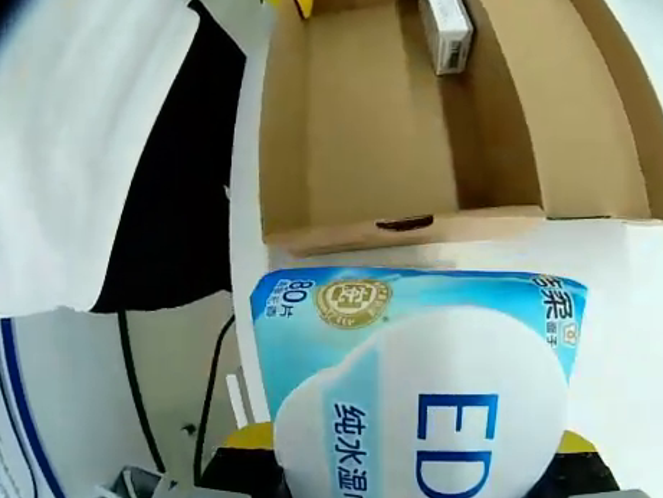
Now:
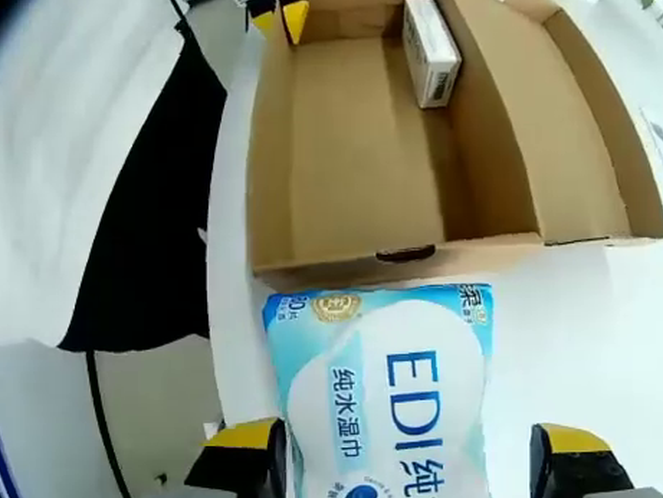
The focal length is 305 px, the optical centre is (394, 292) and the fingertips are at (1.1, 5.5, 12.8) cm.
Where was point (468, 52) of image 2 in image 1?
[479, 21]
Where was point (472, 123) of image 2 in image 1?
[486, 91]
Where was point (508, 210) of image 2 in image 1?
[516, 181]
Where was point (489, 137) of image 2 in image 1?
[500, 106]
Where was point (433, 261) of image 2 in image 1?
[435, 233]
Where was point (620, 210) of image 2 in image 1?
[638, 187]
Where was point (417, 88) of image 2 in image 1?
[433, 56]
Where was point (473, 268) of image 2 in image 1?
[481, 238]
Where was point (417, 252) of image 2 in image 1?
[416, 221]
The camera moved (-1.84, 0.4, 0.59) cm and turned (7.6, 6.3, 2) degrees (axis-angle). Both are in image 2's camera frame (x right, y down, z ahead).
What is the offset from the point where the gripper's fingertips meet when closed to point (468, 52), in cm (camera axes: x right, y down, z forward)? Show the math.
In image 1: (479, 21)
Lens distortion: too large to triangulate
Estimated depth ≈ 17.4 cm
Right of the camera ≈ 5.6 cm
Down from the camera ≈ -18.3 cm
From the fingertips = (right, down, depth) - fingertips = (5.6, -18.3, 17.4) - (1.1, 5.5, 12.8) = (4.5, -23.8, 4.6) cm
Between the fingers? no
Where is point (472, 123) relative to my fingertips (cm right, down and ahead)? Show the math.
In image 1: (486, 91)
Lens distortion: too large to triangulate
Estimated depth ≈ 20.7 cm
Right of the camera ≈ 6.1 cm
Down from the camera ≈ -13.3 cm
From the fingertips = (right, down, depth) - fingertips = (6.1, -13.3, 20.7) - (1.1, 5.5, 12.8) = (5.0, -18.8, 7.9) cm
Between the fingers? no
